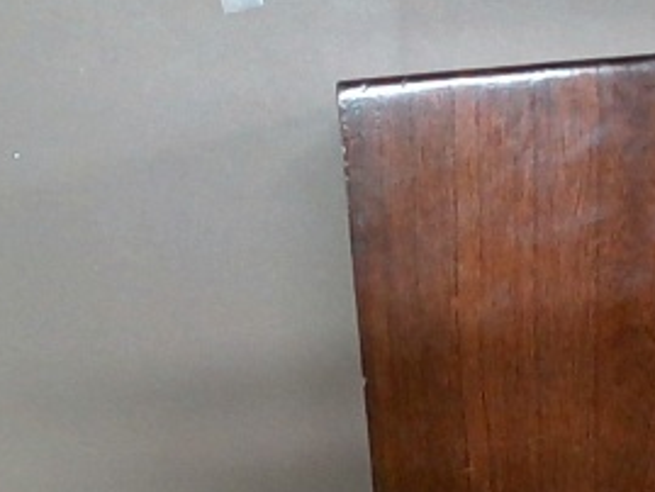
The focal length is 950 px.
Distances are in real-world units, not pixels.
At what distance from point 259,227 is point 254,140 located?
5.2 cm

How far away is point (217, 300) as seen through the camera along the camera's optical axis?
568mm

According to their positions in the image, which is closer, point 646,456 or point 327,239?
point 646,456

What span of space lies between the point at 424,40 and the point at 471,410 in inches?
10.35

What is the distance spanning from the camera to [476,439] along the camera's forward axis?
35.9 centimetres

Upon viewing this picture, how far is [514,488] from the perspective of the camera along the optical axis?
36.0cm

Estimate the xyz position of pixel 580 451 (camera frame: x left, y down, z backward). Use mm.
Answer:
(-97, 79, -358)

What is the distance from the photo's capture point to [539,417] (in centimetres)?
35.7

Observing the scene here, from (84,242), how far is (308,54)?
174mm

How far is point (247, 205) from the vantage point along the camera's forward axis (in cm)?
56.2

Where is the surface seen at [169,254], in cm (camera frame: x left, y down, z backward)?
(9.4, 0.5, -56.7)

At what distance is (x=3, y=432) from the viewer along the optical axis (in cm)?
58.2

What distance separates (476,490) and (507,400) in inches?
1.46

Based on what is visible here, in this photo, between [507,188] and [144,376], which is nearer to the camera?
[507,188]

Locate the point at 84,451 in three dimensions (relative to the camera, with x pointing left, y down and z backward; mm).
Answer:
(148, 126, -582)

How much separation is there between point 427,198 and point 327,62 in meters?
0.223

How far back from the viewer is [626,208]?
0.347 meters

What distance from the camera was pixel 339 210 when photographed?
0.560 meters

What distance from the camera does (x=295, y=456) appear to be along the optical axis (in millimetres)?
576

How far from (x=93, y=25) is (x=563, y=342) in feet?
1.127

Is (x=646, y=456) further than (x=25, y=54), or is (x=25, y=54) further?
(x=25, y=54)
